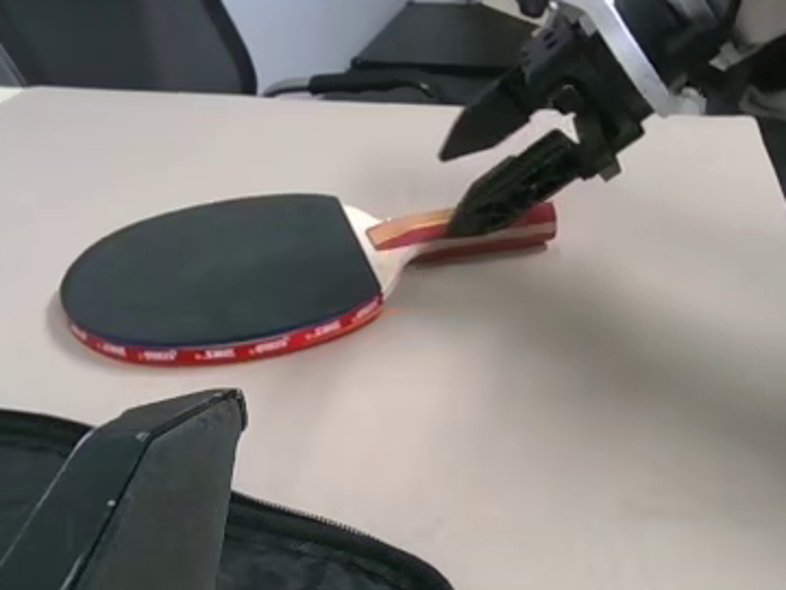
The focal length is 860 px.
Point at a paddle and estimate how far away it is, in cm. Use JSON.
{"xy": [220, 275], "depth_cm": 42.9}
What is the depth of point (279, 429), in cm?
33.9
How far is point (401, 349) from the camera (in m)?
0.384
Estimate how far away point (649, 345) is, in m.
0.383
